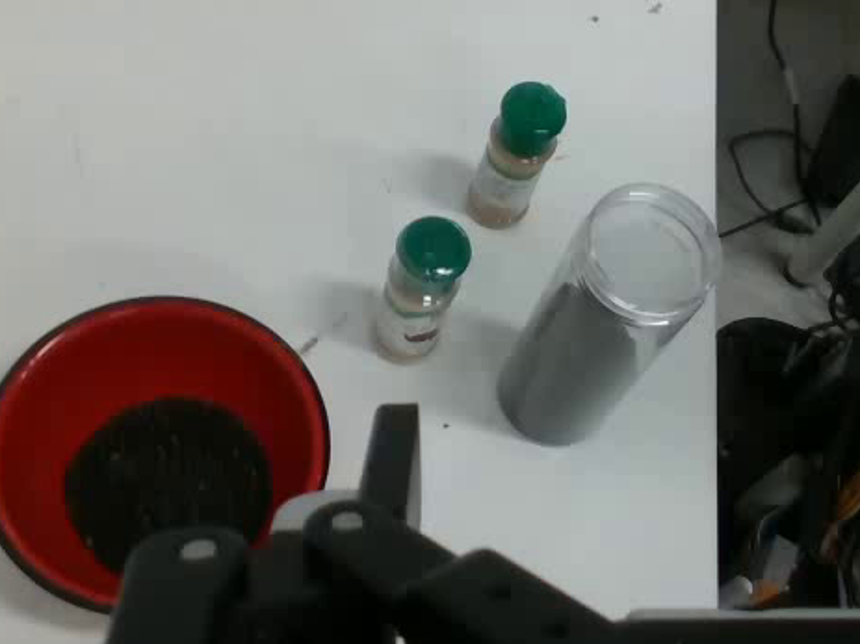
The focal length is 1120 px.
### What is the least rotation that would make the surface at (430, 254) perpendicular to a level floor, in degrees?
88

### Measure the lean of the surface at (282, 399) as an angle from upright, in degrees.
20

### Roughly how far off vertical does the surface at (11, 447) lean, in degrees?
27

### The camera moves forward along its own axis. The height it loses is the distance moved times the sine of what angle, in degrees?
64

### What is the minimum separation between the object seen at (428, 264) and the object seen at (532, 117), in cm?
6.9

